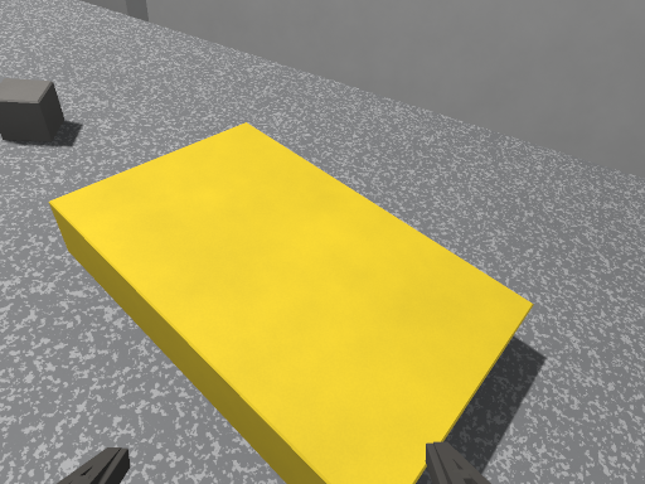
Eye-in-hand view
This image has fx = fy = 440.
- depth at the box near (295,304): 18.9 cm
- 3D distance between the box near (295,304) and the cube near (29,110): 23.4 cm
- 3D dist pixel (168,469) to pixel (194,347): 4.9 cm
